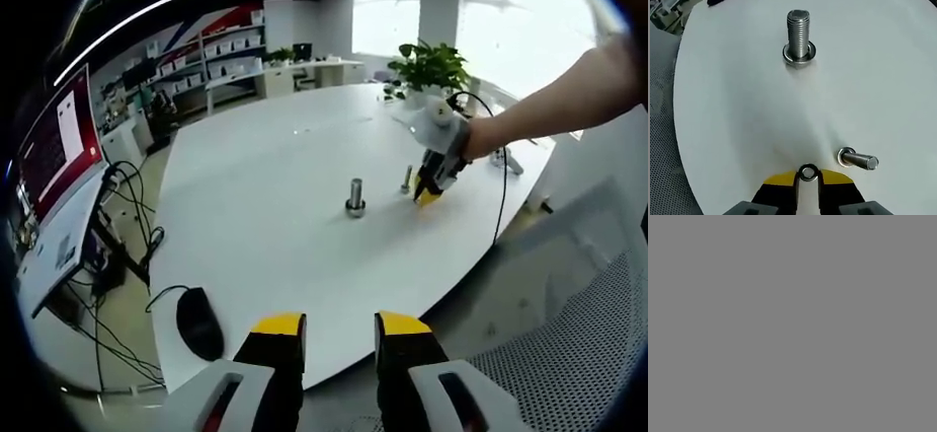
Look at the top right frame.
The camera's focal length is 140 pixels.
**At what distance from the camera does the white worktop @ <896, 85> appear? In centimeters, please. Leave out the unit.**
14.0

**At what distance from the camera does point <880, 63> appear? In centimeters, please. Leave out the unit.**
15.0

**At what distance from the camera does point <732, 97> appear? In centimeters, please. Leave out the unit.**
14.8

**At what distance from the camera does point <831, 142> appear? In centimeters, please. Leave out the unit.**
12.8

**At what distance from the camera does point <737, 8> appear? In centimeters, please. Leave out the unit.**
20.3

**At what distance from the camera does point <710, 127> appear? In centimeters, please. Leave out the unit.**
14.0

